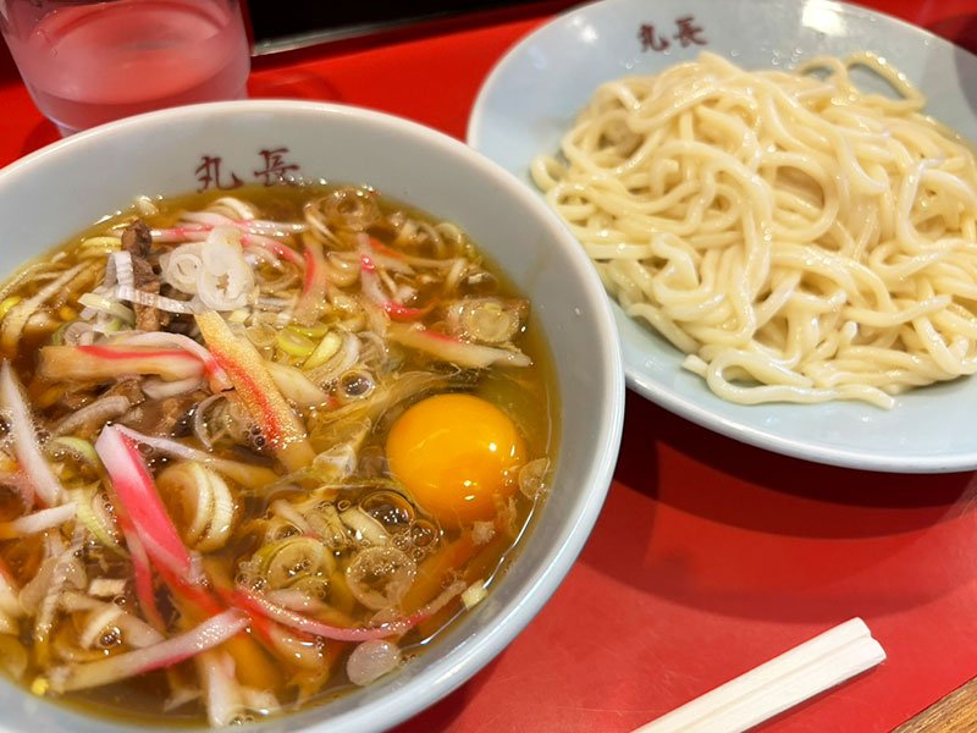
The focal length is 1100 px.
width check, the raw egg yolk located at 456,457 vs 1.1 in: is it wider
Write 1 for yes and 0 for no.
1
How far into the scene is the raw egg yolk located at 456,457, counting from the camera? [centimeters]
Close to 31.7 cm.
